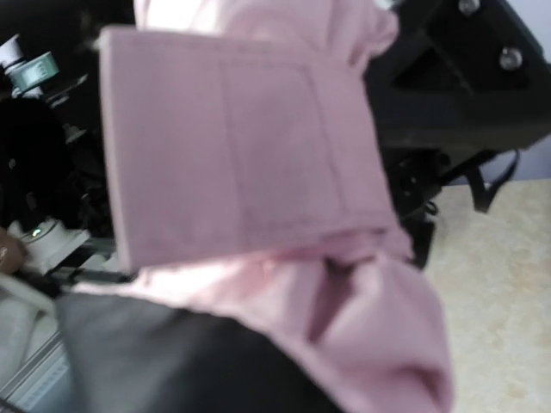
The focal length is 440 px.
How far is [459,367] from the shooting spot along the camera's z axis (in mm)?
403

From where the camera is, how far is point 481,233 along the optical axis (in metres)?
0.565

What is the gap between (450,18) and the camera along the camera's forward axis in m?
0.122

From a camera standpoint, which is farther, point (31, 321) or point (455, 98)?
point (31, 321)

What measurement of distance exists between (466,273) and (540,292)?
0.096 meters

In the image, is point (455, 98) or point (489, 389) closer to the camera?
point (455, 98)

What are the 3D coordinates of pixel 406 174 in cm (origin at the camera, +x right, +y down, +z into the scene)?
(5.6, -1.3, 17.6)

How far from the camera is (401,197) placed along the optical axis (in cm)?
17.8

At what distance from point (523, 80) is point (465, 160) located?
0.176 ft

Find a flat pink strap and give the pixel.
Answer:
(241, 138)

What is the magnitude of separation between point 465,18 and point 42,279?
1.023 m

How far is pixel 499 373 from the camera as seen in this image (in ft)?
1.237

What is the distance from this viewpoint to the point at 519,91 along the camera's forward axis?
110 millimetres

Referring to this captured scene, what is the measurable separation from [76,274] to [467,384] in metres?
0.817

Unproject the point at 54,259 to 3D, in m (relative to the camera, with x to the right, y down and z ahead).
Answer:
(-0.509, 0.124, 0.967)

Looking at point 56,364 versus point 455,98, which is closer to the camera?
point 455,98

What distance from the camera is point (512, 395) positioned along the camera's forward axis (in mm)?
352

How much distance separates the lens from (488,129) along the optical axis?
0.104 metres
